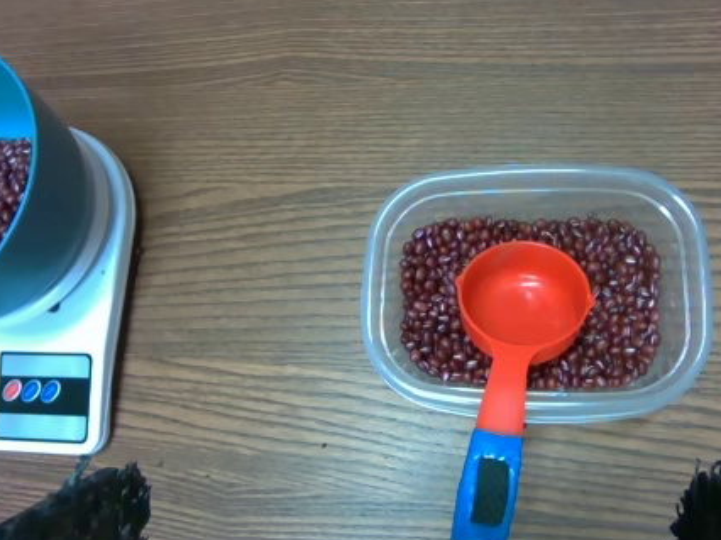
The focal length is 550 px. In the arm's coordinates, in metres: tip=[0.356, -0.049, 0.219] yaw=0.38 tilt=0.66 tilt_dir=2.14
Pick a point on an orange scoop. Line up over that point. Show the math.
Orange scoop: at (527, 298)
Where the gripper would land: (466, 452)
Gap right in the picture ≈ 0.030 m
Gap up in the picture ≈ 0.077 m
Picture right, in the arm's axes = (cos(yaw), sin(yaw)) = (cos(0.38), sin(0.38)) = (0.929, 0.371)
Picture up, in the arm's axes = (-sin(yaw), cos(yaw)) = (-0.371, 0.929)
Move = gap right · picture right + gap up · picture up = 0.030 · (0.929, 0.371) + 0.077 · (-0.371, 0.929) = (-0.001, 0.083) m
New position = tip + move = (0.356, -0.049) + (-0.001, 0.083) = (0.355, 0.034) m
Distance to move = √((-0.001)² + 0.083²) = 0.083 m
Lined up to begin with (within 0.02 m)? 0.083 ≥ 0.02, so no
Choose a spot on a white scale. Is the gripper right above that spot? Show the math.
White scale: at (4, 381)
Where the gripper would land: (466, 452)
Gap right in the picture ≈ -0.304 m
Gap up in the picture ≈ 0.034 m
Picture right, in the arm's axes = (cos(yaw), sin(yaw)) = (cos(0.38), sin(0.38)) = (0.929, 0.371)
Picture up, in the arm's axes = (-sin(yaw), cos(yaw)) = (-0.371, 0.929)
Move = gap right · picture right + gap up · picture up = -0.304 · (0.929, 0.371) + 0.034 · (-0.371, 0.929) = (-0.295, -0.081) m
New position = tip + move = (0.356, -0.049) + (-0.295, -0.081) = (0.061, -0.130) m
Distance to move = √((-0.295)² + (-0.081)²) = 0.306 m
Lined up (within 0.02 m)? 0.306 ≥ 0.02, so no
